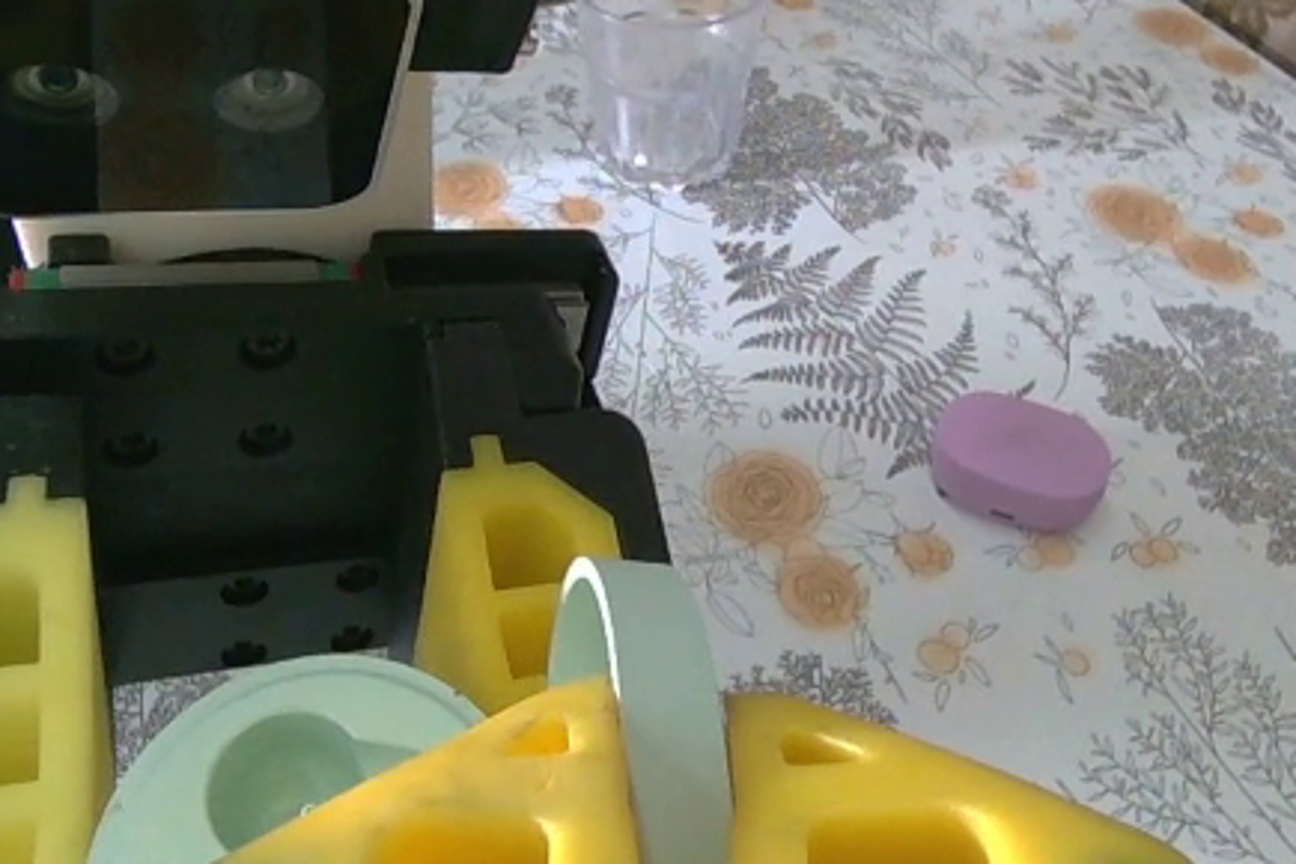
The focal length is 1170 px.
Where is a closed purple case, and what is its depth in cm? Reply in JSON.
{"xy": [1023, 463], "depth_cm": 39.0}
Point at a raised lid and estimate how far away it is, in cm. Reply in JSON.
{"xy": [659, 707], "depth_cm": 8.0}
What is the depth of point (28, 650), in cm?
11.6
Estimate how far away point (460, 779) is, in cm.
7.5
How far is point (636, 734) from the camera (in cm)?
7.9
